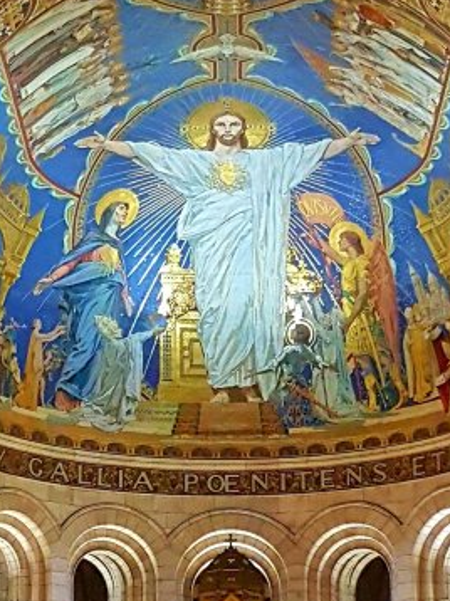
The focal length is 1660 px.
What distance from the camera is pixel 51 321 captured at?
35.9 meters

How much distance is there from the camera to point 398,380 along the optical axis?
36480 millimetres

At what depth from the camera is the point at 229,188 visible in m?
35.7

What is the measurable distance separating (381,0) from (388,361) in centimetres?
954

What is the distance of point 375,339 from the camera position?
120 feet

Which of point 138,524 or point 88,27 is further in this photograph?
point 138,524

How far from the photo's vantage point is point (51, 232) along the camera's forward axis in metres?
35.0

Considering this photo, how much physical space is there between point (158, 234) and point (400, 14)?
871 cm

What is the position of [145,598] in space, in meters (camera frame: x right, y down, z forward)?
(-1.78, 6.65, 36.76)

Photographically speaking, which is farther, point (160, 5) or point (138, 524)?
point (138, 524)

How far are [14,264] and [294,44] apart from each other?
7.43m

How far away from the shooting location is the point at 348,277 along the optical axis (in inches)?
1433

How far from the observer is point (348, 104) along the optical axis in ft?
110

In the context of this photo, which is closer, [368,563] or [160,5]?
[160,5]

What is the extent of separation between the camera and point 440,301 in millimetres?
35144

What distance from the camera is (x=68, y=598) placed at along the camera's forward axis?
118 feet

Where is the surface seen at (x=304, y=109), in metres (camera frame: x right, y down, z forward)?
(1.63, -3.89, 34.22)

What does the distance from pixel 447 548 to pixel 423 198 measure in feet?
25.7

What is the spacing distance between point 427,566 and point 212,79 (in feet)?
37.8

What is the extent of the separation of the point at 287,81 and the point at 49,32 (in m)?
5.61

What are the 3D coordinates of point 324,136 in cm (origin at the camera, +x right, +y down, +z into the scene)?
(206, -338, 3462)
